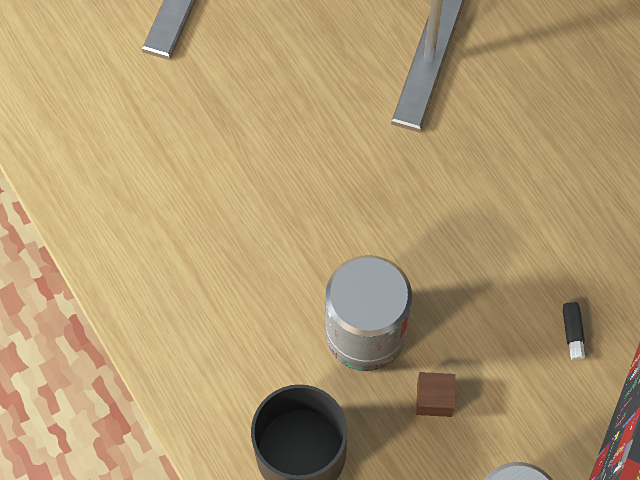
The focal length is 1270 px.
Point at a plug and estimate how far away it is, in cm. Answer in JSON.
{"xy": [574, 329], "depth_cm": 116.8}
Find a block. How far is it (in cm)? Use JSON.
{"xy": [435, 394], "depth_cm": 112.8}
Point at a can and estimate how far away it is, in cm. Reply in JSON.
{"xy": [367, 312], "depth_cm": 107.3}
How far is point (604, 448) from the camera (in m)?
1.105
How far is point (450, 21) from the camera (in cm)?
129.8
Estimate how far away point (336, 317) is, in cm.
107.4
